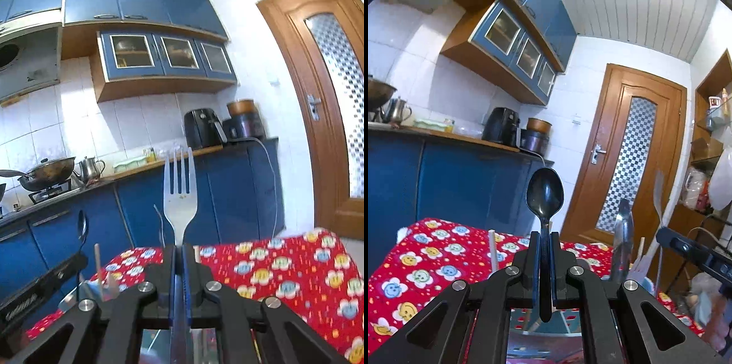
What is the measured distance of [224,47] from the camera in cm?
140.2

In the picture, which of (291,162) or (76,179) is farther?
(291,162)

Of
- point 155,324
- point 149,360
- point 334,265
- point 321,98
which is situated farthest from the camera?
point 321,98

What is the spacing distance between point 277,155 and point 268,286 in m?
1.356

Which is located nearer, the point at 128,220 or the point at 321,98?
the point at 128,220

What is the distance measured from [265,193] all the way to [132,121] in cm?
107.9

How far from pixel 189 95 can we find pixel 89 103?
2.721 feet

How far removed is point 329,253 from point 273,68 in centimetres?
141.2

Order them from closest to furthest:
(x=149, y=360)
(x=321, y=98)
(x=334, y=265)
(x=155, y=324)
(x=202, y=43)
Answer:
(x=155, y=324), (x=149, y=360), (x=334, y=265), (x=321, y=98), (x=202, y=43)

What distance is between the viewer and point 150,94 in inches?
52.80

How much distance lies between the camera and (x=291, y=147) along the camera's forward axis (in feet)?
4.213

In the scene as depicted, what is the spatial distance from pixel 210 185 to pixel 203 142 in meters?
0.349

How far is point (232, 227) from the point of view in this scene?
1.105 m

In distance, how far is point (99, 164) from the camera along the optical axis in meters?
1.094

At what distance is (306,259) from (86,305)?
36.9 centimetres

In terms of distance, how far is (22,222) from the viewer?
523mm

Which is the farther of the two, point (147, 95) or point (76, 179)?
point (147, 95)

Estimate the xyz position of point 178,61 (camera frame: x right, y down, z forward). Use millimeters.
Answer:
(-19, -835, 1140)

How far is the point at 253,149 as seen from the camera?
3.968 feet

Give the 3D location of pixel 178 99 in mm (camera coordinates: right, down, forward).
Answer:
(-24, -682, 1497)

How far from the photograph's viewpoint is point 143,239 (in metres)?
0.799

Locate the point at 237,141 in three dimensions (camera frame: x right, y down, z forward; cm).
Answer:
(38.4, -29.1, 129.2)

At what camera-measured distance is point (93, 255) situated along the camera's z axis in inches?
26.57
